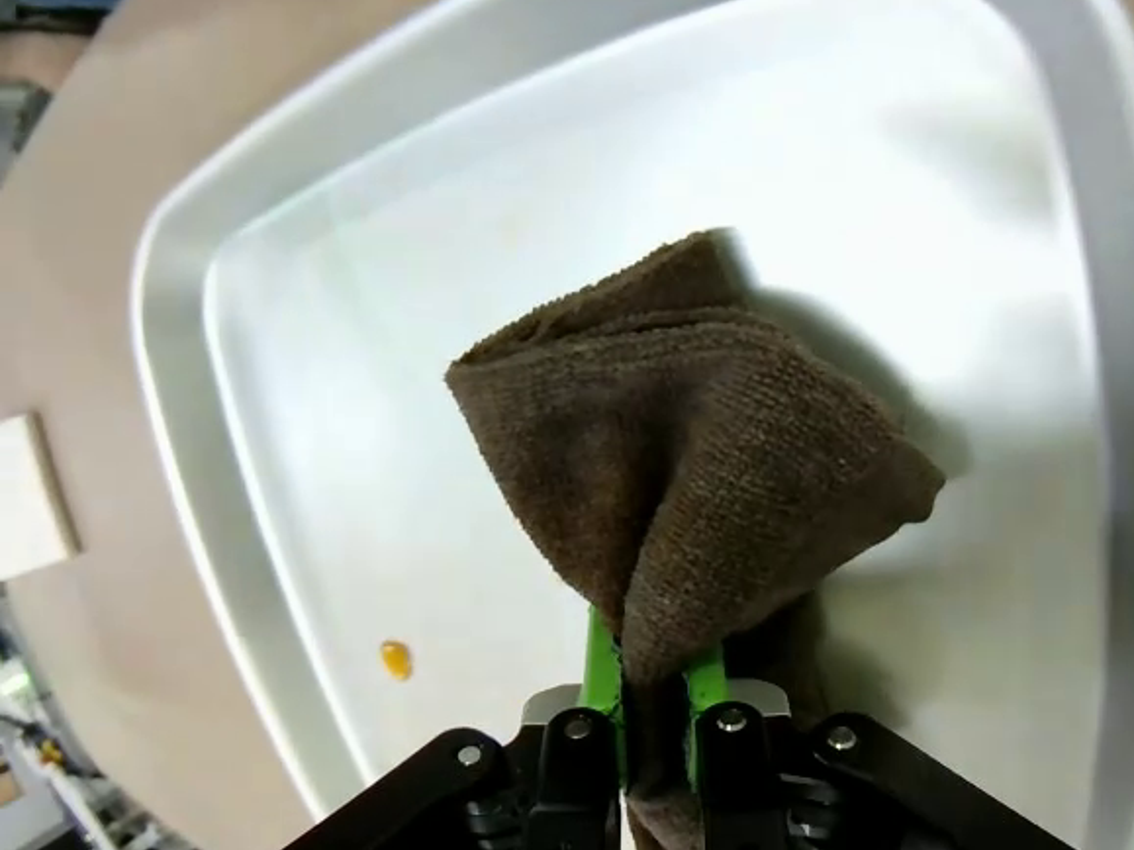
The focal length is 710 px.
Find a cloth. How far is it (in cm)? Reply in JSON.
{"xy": [686, 457], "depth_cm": 11.7}
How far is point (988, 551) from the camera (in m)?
0.13
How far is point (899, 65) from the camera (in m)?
0.12
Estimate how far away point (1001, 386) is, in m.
0.12
